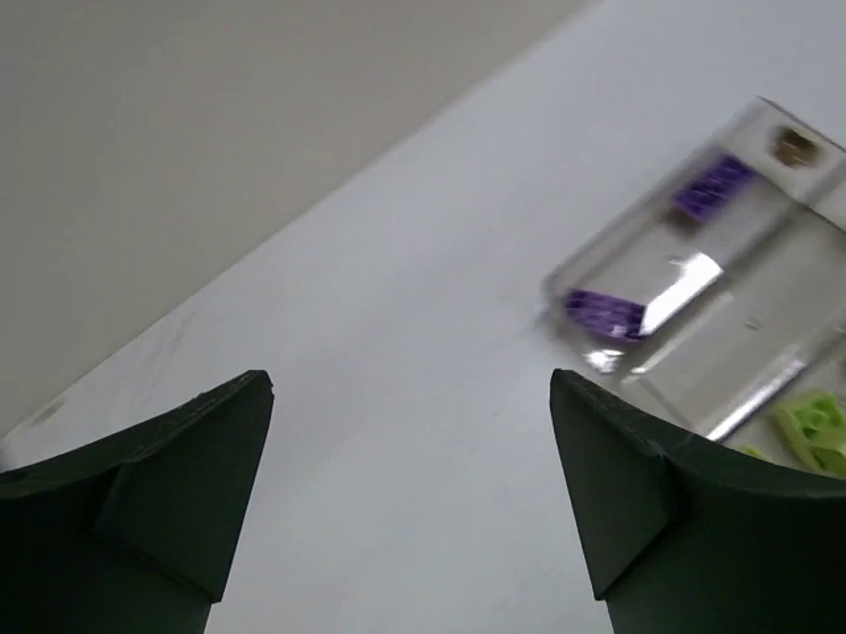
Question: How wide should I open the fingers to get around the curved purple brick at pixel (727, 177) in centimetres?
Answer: 3.2 cm

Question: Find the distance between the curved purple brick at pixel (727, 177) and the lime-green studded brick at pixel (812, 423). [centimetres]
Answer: 21.7 cm

